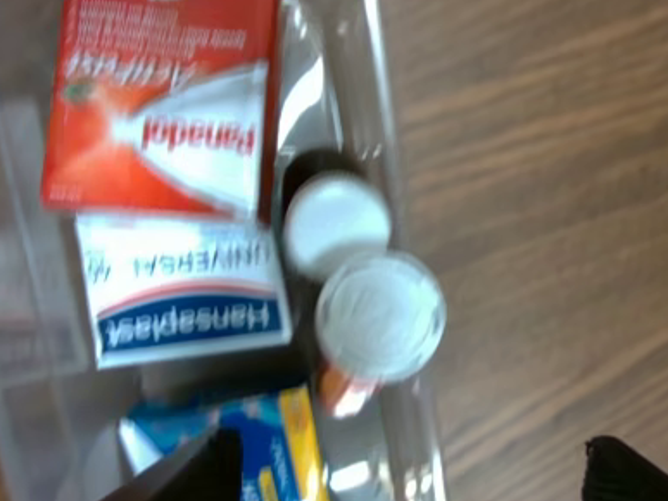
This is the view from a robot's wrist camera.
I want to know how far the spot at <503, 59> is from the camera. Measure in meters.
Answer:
0.268
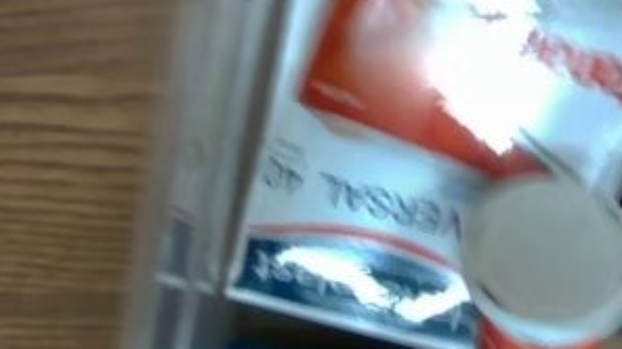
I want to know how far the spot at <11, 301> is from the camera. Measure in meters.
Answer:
0.248
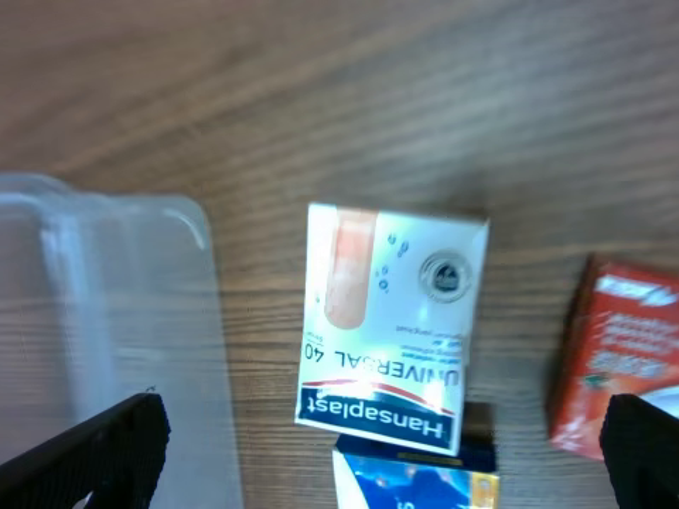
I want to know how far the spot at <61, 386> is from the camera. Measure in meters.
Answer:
0.311
